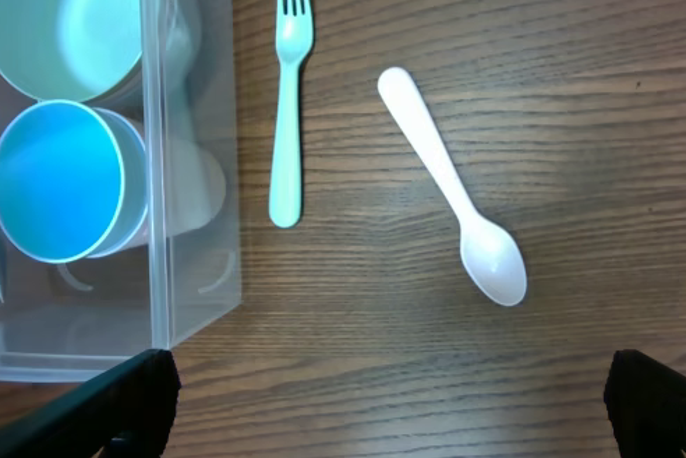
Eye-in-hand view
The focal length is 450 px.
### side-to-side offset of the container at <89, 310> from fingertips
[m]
Roughly 0.218 metres left for the container at <89, 310>.

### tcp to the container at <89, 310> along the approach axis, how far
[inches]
7.7 inches along the approach axis.

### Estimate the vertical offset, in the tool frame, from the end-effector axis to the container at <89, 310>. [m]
You'd move 0.133 metres down.

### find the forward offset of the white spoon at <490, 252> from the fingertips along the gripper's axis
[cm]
Still 16.1 centimetres.

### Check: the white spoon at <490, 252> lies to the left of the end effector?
no

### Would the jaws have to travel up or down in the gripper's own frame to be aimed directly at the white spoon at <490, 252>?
The gripper should go down.

